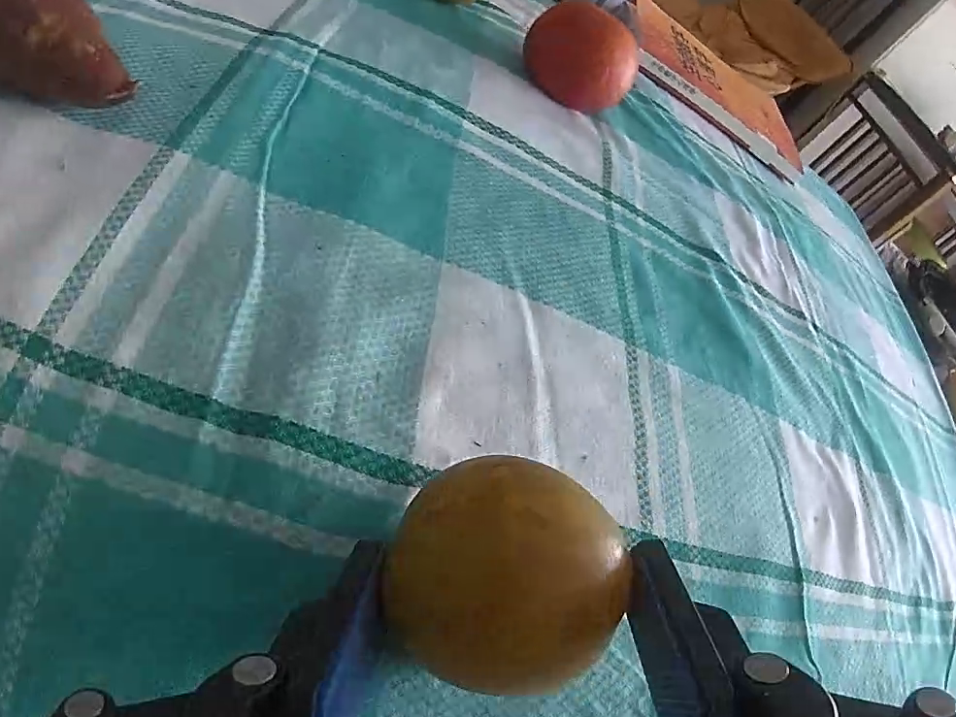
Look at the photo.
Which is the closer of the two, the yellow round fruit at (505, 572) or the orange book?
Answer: Pretty sure it's the yellow round fruit.
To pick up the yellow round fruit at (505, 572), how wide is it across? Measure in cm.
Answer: Something like 4.4 centimeters.
